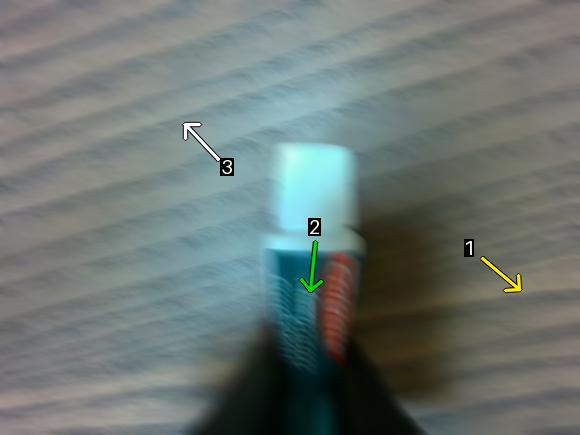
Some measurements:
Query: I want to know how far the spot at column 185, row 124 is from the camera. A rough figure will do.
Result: I'd say 10 centimetres.
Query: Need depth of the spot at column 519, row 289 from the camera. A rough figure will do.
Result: Depth: 10 centimetres.
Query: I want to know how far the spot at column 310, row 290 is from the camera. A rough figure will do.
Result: Its depth is about 8 centimetres.
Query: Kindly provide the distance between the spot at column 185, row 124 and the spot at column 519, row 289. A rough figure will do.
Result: About 10 centimetres, straight-line.
